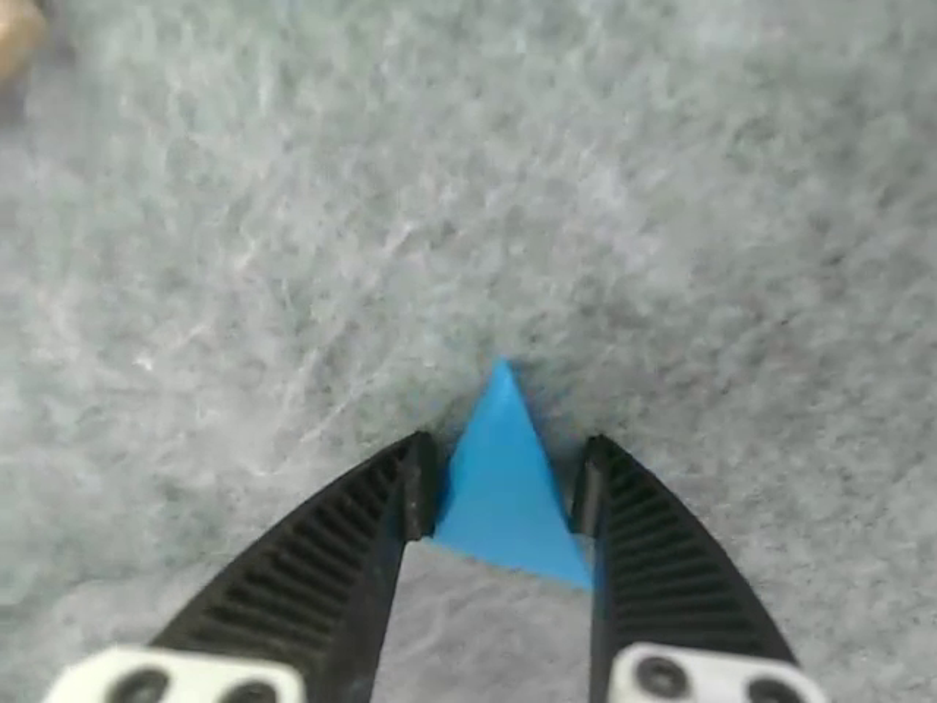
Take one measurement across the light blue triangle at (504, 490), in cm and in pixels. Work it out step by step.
Real size ~ 2.2 cm
Endpoints: (438, 517), (552, 472)
Size in the image = sqrt((552 - 438)**2 + (517 - 472)**2) = 123 px
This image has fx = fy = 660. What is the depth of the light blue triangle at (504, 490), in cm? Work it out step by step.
Distance = focal length * real size / size in the image = 660 * 2.2 / 123 = 11.8 cm
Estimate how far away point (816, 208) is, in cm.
11.1
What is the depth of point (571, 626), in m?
0.144
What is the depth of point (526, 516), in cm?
11.8
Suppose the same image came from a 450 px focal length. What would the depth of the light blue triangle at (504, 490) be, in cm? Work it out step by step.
Distance = focal length * real size / size in the image = 450 * 2.2 / 123 = 8.0 cm
